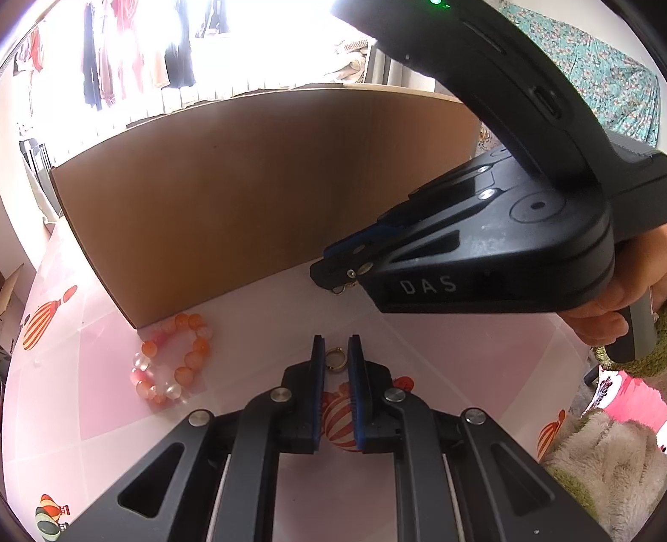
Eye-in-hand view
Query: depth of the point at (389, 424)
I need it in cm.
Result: Around 6.7 cm.
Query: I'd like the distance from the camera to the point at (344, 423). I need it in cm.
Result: Around 10.2 cm.
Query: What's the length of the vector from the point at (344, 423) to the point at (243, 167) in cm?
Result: Around 12.9 cm.
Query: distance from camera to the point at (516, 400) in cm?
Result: Around 10.4 cm.
